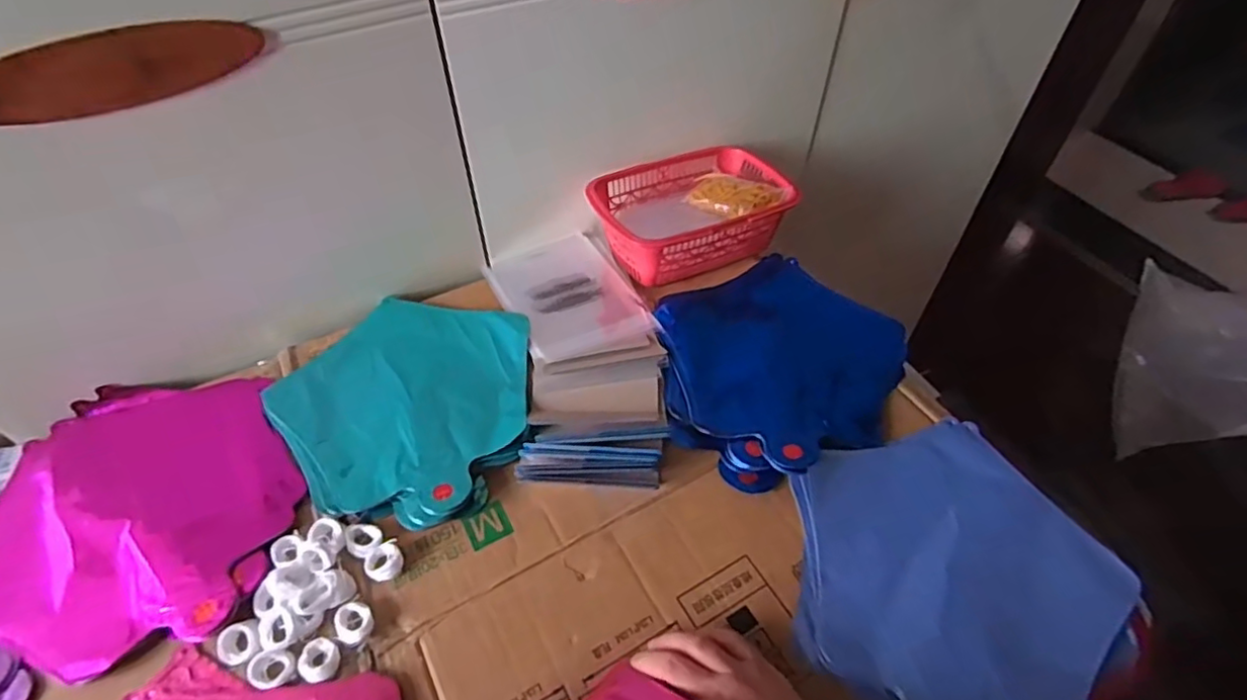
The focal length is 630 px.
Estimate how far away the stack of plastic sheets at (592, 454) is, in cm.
51.7
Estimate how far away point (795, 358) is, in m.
0.591
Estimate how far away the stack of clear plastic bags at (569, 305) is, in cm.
67.3
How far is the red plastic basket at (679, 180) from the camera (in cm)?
70.5
